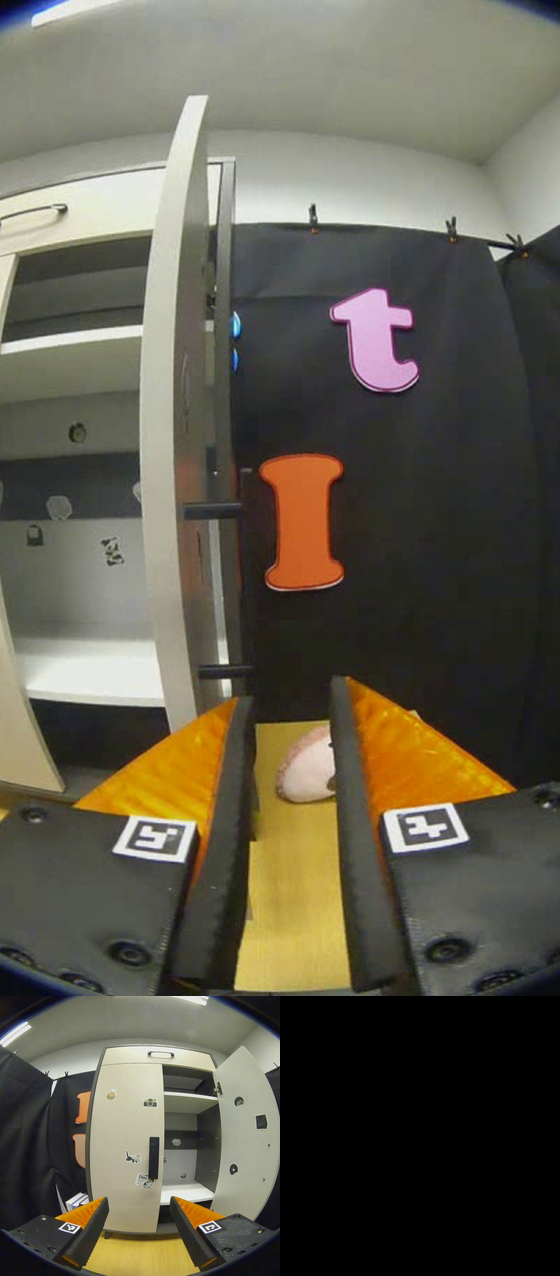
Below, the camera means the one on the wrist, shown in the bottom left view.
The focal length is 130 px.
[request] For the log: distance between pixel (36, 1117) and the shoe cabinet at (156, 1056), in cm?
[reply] 102.6
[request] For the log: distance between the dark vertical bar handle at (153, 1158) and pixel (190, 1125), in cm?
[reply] 44.7
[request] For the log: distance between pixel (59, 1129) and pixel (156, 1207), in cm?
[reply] 102.9
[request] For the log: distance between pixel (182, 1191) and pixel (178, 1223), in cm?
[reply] 50.1
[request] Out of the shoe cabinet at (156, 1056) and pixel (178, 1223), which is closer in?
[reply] pixel (178, 1223)
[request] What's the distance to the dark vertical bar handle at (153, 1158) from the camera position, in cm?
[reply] 37.1
